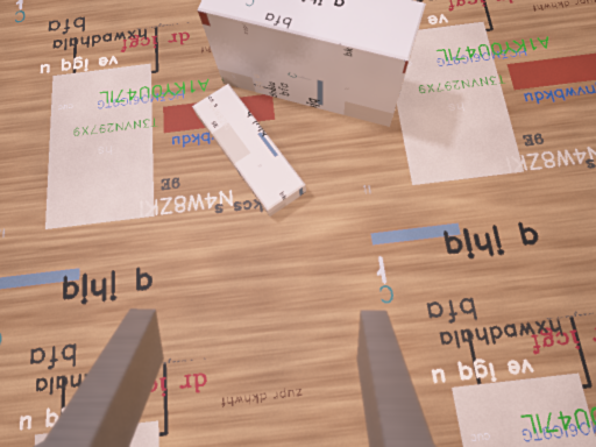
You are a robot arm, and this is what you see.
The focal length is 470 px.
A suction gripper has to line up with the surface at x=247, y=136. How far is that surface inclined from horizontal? 0 deg.
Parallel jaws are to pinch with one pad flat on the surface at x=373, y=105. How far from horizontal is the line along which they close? 0 deg.
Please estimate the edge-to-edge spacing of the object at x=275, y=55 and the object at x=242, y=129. 4 mm.
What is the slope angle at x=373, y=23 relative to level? 0 deg.
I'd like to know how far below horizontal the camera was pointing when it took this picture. 73 deg.
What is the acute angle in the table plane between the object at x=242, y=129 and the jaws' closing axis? 55 deg.
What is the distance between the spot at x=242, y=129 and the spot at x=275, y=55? 37 mm.
